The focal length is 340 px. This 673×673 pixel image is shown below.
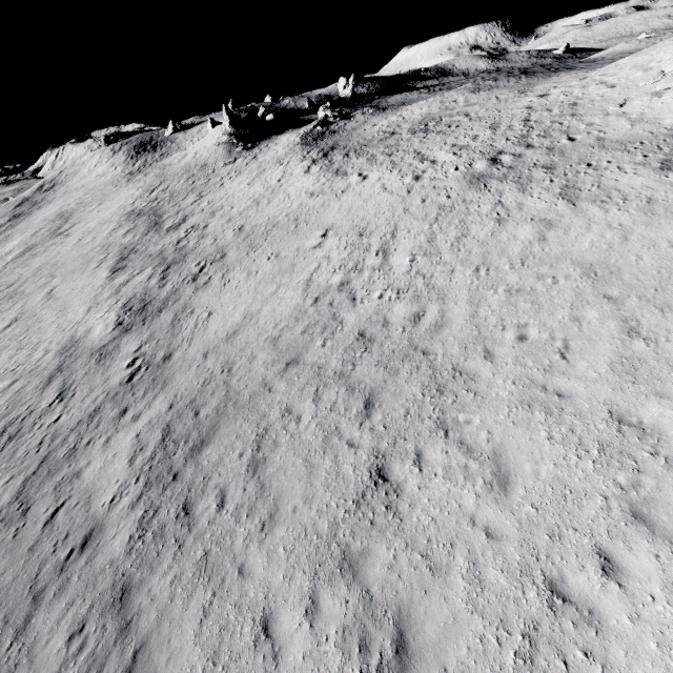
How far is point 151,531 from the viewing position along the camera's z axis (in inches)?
377

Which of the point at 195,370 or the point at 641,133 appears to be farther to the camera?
the point at 641,133

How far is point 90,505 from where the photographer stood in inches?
425

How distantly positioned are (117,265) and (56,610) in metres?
24.7

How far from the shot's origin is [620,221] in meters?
12.8

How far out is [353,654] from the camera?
6441 mm

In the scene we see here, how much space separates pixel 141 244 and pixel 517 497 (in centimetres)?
3212

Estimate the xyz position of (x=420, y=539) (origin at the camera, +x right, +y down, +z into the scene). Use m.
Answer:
(1.89, 4.60, 7.61)

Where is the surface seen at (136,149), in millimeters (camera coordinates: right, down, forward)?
(-40593, -37823, 68188)

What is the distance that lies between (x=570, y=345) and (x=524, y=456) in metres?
3.91

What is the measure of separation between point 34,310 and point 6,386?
9954 millimetres

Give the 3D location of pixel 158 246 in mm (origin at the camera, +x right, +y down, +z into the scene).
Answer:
(-14533, -7331, 27438)

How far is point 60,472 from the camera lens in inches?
480

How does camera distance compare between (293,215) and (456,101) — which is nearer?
(293,215)

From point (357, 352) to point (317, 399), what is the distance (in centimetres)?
241

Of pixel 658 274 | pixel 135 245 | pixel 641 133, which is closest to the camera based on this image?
pixel 658 274

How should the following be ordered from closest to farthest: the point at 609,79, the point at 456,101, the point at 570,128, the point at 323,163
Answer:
the point at 570,128 < the point at 609,79 < the point at 323,163 < the point at 456,101

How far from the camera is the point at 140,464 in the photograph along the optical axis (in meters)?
11.5

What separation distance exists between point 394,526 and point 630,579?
4.33 metres

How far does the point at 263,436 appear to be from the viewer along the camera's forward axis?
11.2 metres

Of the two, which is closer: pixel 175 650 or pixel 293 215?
pixel 175 650

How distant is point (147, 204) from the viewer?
130 feet

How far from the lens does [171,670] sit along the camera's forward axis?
703cm
